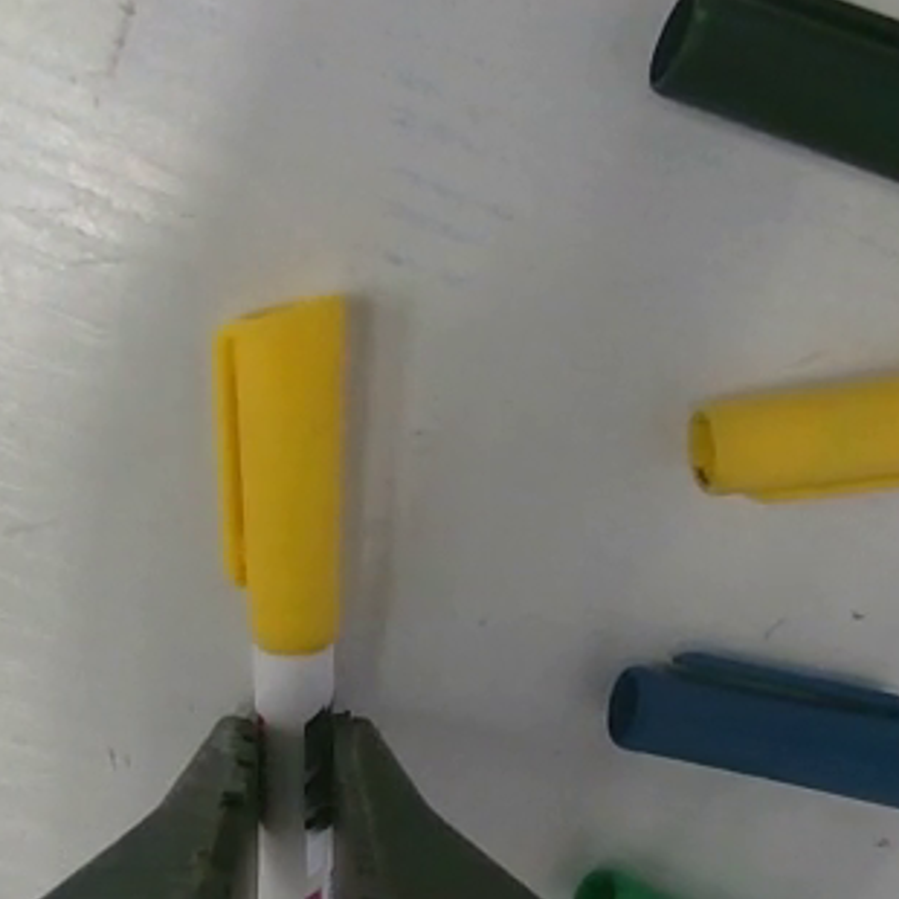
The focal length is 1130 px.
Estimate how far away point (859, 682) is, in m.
0.150
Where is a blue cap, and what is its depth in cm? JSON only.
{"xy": [732, 714], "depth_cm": 14.2}
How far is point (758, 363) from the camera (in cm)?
13.1
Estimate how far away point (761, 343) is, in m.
0.130
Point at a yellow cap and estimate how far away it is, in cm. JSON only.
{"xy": [276, 358], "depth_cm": 12.0}
